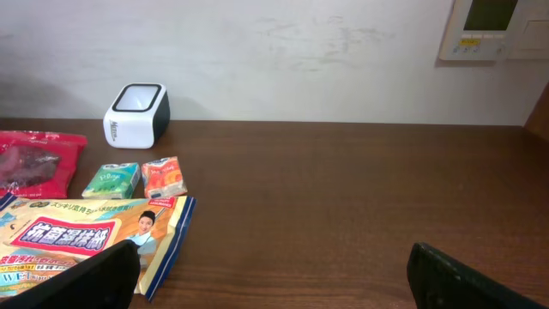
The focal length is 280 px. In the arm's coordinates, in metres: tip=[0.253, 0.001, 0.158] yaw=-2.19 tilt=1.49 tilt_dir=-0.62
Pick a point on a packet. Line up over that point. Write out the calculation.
Packet: at (111, 185)
Going straight down, the gripper lands: below the image
Gap right in the image ~ -0.212 m
Gap up in the image ~ 0.230 m
Image right, in the arm's axes = (cos(yaw), sin(yaw)) = (cos(-2.19), sin(-2.19)) = (-0.580, -0.814)
Image up, in the arm's axes = (-sin(yaw), cos(yaw)) = (0.814, -0.580)
Move = gap right * image right + gap up * image up = -0.212 * (-0.580, -0.814) + 0.230 * (0.814, -0.580) = (0.310, 0.039) m
Goal = tip + move = (0.253, 0.001) + (0.310, 0.039) = (0.563, 0.040) m
Length of the move = sqrt(0.310**2 + 0.039**2) = 0.312 m
Lined up before the move (within 0.02 m)? 0.312 >= 0.02, so no
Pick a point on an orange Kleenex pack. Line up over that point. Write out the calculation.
Orange Kleenex pack: at (163, 176)
Going straight down, the gripper lands: below the image
Gap right in the image ~ -0.149 m
Gap up in the image ~ 0.251 m
Image right, in the arm's axes = (cos(yaw), sin(yaw)) = (cos(-2.19), sin(-2.19)) = (-0.580, -0.814)
Image up, in the arm's axes = (-sin(yaw), cos(yaw)) = (0.814, -0.580)
Move = gap right * image right + gap up * image up = -0.149 * (-0.580, -0.814) + 0.251 * (0.814, -0.580) = (0.291, -0.024) m
Goal = tip + move = (0.253, 0.001) + (0.291, -0.024) = (0.544, -0.023) m
Length of the move = sqrt(0.291**2 + (-0.024)**2) = 0.292 m
Lined up before the move (within 0.02 m)? 0.292 >= 0.02, so no
